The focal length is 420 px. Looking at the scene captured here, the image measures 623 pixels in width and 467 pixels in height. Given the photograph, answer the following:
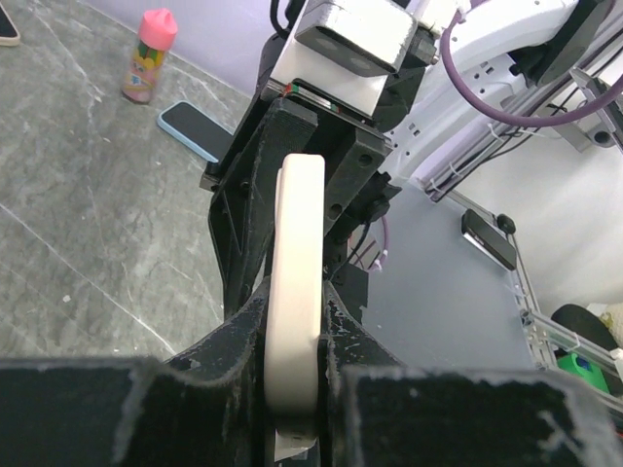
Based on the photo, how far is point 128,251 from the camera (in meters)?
0.46

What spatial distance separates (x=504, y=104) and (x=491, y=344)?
0.43m

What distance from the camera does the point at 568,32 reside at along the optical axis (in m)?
0.40

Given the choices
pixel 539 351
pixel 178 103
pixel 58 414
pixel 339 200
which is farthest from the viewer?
pixel 539 351

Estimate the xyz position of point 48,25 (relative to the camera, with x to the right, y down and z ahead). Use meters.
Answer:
(-0.374, -0.295, 0.599)

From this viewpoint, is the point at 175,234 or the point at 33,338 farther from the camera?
the point at 175,234

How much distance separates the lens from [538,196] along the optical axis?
1148 mm

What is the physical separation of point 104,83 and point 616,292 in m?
1.74

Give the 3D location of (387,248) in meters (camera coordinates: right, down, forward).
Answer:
(0.128, 0.025, 0.704)

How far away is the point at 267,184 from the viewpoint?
216 mm

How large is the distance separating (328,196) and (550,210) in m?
1.19

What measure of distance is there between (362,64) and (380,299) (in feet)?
1.57

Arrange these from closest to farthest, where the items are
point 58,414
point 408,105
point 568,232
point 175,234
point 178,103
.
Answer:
point 58,414, point 408,105, point 175,234, point 178,103, point 568,232

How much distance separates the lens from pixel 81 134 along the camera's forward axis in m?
0.52

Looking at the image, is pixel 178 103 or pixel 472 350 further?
pixel 472 350

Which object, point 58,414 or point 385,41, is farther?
point 385,41

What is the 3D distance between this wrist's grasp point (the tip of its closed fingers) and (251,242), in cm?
7.7

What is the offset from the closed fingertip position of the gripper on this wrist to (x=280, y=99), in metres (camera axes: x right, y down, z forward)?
(-0.011, -0.083, 0.053)

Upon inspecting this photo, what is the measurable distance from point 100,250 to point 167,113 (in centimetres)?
25.2

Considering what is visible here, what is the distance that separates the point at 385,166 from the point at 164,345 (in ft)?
1.09

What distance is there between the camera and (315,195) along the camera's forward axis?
0.11m

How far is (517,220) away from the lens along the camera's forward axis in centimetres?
122.3

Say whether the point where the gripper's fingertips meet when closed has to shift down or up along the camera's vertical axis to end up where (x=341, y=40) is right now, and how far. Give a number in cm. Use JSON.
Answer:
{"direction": "up", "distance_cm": 10.1}

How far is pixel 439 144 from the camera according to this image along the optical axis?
0.52 meters

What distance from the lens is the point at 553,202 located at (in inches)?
46.33

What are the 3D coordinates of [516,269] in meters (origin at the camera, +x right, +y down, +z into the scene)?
(0.452, 0.079, 0.915)

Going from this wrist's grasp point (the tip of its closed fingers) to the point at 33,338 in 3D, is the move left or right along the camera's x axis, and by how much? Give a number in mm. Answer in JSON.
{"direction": "left", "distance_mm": 239}
